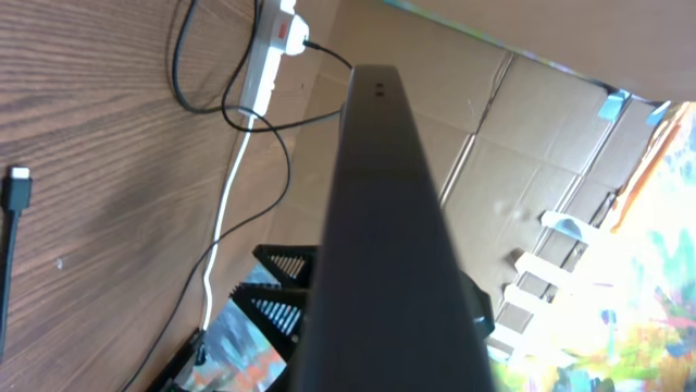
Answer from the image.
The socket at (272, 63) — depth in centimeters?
Approximately 50.9 cm.
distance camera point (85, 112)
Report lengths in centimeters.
Approximately 25.0 cm.
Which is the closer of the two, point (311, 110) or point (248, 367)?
Point (311, 110).
